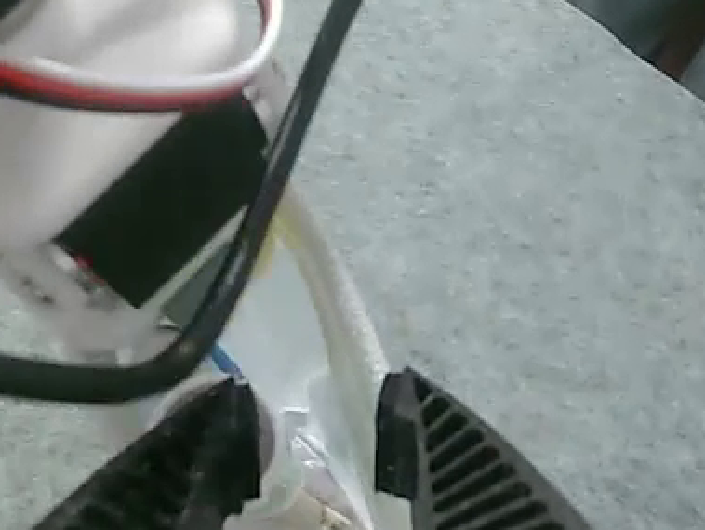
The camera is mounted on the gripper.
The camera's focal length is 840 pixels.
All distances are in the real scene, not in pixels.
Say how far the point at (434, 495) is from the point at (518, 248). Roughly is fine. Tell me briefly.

~12 inches

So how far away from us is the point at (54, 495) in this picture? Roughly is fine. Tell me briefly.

Close to 12 inches.

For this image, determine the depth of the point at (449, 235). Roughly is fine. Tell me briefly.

15 inches from the camera.

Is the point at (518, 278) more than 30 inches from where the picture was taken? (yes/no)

no

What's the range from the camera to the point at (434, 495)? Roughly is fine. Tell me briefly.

4 inches from the camera.

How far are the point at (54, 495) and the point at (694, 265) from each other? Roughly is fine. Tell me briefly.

The distance is about 12 inches.

